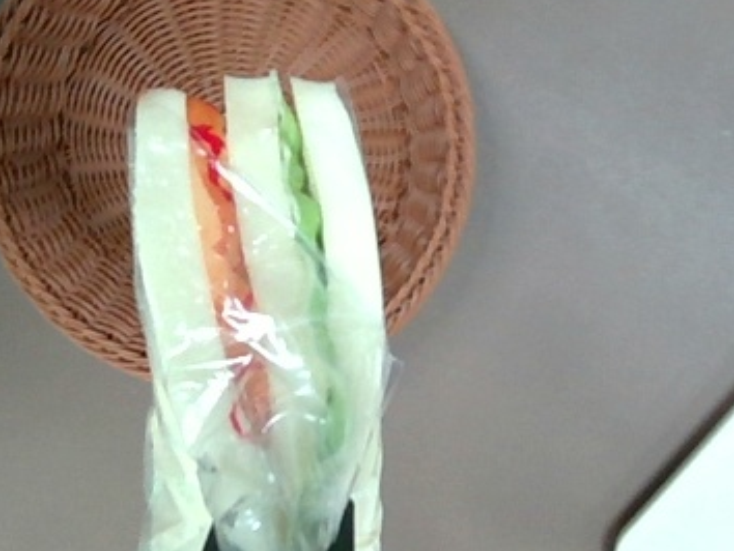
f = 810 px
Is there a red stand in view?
no
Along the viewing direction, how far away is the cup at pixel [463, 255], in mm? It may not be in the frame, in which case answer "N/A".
N/A
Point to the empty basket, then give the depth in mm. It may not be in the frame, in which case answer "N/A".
[65, 100], 497mm
